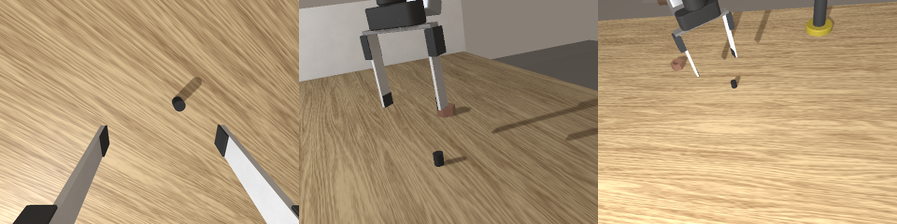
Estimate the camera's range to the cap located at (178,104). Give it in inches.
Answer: I'd say 8.8 in.
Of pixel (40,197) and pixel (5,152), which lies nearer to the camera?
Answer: Pixel (5,152) sits closer.
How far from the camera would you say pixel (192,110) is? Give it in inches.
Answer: Somewhere near 9.9 in.
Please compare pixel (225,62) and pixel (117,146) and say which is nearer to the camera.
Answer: Pretty sure it's pixel (225,62).
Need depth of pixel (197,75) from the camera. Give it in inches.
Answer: That's 9.0 in.
